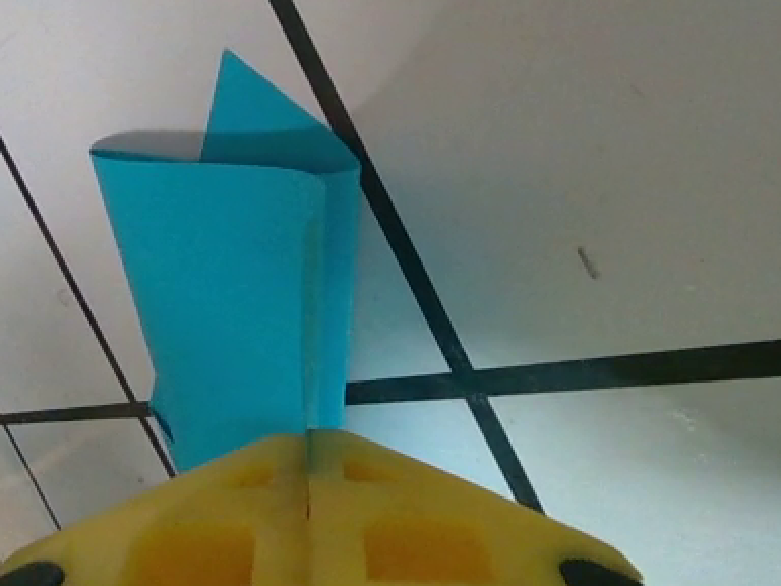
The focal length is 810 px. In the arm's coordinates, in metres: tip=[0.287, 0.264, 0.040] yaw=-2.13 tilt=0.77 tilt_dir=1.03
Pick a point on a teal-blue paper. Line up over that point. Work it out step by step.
Teal-blue paper: pixel (236, 243)
Going straight down, the gripper lands at: (442, 364)
Error right in the picture ~ -0.037 m
Error up in the picture ~ 0.006 m
Picture right, in the arm's axes = (cos(yaw), sin(yaw)) = (cos(-2.13), sin(-2.13)) = (-0.531, -0.848)
Picture up, in the arm's axes = (-sin(yaw), cos(yaw)) = (0.848, -0.531)
Move = error right * picture right + error up * picture up = -0.037 * (-0.531, -0.848) + 0.006 * (0.848, -0.531) = (0.025, 0.028) m
New position = tip + move = (0.287, 0.264) + (0.025, 0.028) = (0.312, 0.292) m
Distance to move = sqrt(0.025**2 + 0.028**2) = 0.038 m
Lined up before the move (within 0.02 m)? 0.038 >= 0.02, so no
